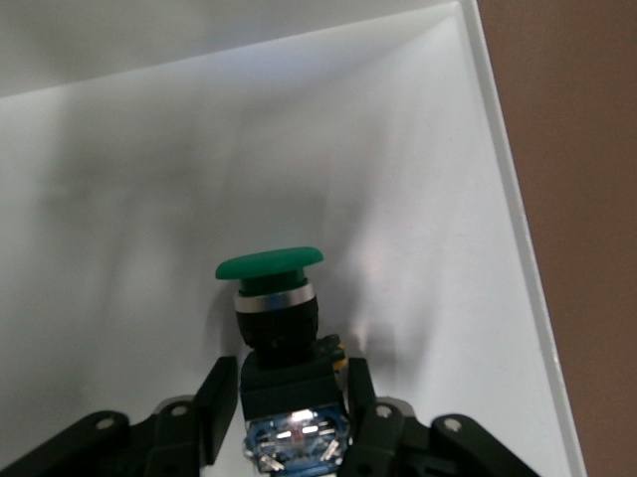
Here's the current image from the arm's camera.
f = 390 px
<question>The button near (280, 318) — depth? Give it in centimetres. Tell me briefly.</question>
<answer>Measured from the camera, the button near (280, 318) is 12.9 centimetres away.</answer>
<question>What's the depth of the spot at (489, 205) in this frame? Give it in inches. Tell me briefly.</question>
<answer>The z-distance from the camera to the spot at (489, 205) is 6.3 inches.</answer>
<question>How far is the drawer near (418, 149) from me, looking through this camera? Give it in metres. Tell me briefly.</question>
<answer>The drawer near (418, 149) is at a depth of 0.158 metres.</answer>
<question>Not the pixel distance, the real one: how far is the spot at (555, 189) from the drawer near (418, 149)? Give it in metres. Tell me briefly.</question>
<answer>The straight-line distance between the spot at (555, 189) and the drawer near (418, 149) is 0.094 metres.</answer>
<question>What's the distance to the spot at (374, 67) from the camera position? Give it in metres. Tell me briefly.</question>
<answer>Looking through the camera, the spot at (374, 67) is about 0.157 metres away.</answer>
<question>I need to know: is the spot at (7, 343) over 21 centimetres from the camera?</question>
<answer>No.</answer>
